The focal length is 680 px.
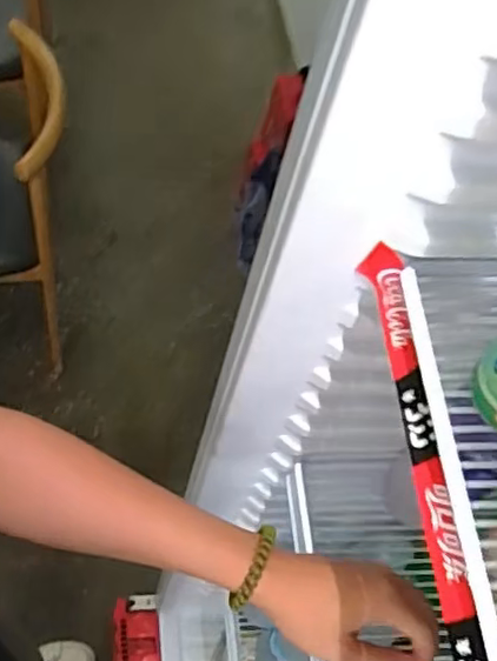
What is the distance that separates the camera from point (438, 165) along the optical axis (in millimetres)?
357

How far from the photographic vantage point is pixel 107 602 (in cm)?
158.6

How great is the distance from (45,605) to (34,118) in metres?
1.107

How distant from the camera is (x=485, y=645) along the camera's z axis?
289 millimetres

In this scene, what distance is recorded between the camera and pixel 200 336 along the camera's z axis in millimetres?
1947

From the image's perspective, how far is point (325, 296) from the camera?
440 millimetres

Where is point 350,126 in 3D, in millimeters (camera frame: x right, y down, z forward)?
(43, -88, 352)

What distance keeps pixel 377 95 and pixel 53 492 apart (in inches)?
11.45

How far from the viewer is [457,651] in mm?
297

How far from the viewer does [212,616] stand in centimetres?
112.2

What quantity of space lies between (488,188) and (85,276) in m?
1.893

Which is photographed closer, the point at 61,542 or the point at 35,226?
the point at 61,542

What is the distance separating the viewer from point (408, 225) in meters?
0.386

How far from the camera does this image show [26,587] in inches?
62.71

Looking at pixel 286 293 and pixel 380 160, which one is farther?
pixel 286 293

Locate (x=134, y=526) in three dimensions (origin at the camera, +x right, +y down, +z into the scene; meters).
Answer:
(-0.080, 0.137, 0.461)

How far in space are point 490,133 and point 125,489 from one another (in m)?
0.297

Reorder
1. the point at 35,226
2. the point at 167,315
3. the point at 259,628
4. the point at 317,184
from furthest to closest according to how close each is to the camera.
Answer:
the point at 167,315 → the point at 35,226 → the point at 259,628 → the point at 317,184

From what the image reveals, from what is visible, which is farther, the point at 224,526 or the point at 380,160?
the point at 224,526

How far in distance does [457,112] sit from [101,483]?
296mm

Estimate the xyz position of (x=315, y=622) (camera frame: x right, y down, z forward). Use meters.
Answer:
(0.048, 0.207, 0.465)

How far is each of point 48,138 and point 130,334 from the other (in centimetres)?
75.8

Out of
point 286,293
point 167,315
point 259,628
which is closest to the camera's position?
point 286,293
